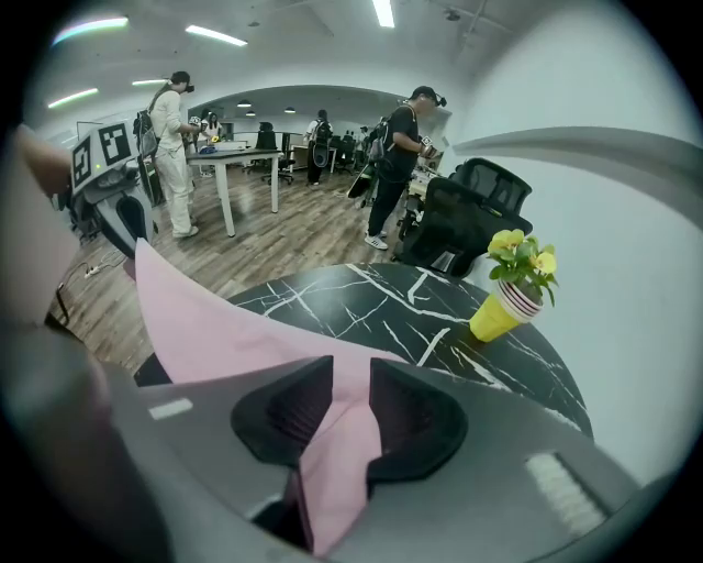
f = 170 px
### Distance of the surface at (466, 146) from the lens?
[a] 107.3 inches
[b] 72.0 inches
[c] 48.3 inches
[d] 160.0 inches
[b]

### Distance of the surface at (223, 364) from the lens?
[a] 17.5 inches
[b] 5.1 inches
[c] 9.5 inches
[b]

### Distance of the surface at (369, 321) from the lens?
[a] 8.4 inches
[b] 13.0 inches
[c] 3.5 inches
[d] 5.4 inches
[a]

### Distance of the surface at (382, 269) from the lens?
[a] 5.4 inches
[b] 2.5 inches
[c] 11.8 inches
[c]

